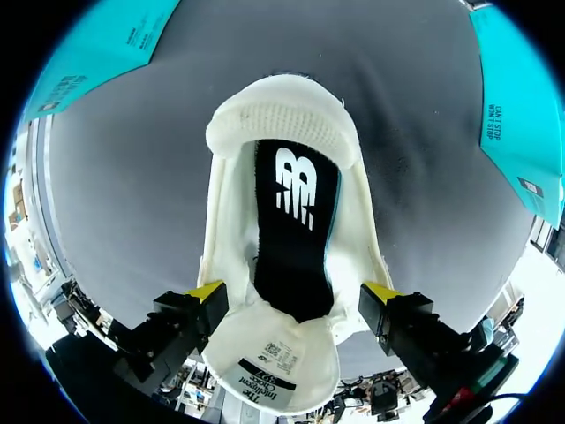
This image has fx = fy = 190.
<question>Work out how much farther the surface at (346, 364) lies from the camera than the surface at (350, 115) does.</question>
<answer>0.199m</answer>
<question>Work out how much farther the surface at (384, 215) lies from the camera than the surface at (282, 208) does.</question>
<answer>0.040m</answer>
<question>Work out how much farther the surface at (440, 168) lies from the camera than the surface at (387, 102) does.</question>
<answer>0.024m</answer>
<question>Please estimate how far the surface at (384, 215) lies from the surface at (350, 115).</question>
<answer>0.103m</answer>
